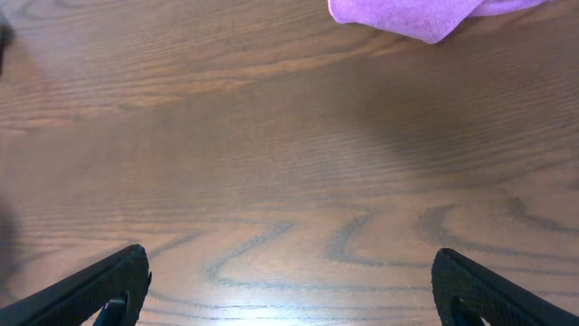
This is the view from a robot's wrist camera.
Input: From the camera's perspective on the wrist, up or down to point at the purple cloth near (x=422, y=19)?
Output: up
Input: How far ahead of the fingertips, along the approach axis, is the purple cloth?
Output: 25.0 centimeters
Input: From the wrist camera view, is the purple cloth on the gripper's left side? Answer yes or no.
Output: no
